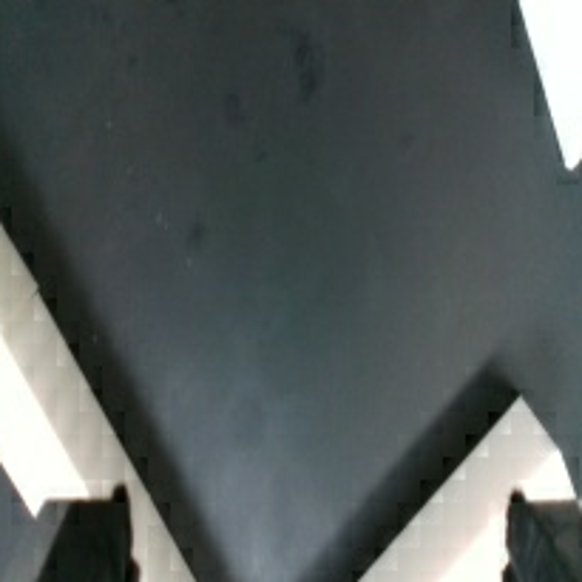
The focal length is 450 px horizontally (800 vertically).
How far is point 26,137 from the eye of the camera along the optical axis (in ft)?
0.582

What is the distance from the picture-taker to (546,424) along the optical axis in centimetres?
21.1

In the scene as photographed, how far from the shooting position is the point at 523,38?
0.182 metres

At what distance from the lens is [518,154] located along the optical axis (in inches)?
7.45

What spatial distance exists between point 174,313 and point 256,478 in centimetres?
5.7

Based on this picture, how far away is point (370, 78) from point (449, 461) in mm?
107

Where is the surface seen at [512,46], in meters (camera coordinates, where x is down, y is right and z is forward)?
(-0.055, 0.089, 0.182)

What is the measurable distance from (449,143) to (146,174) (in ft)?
0.410

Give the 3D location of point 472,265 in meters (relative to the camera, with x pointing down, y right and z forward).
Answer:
(-0.006, 0.079, 0.196)

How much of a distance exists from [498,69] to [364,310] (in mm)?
77

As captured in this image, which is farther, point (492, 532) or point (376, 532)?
point (376, 532)

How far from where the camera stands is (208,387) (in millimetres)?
199

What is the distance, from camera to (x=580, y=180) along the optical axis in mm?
193

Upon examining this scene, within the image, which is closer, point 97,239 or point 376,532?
point 97,239

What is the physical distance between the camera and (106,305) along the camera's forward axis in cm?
19.0

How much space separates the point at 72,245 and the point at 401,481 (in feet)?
0.516

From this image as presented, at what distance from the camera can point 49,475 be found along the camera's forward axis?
168 millimetres

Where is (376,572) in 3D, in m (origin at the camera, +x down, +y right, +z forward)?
(0.076, 0.041, 0.215)

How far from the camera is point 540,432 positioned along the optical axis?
19.1cm

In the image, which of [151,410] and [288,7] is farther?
[151,410]
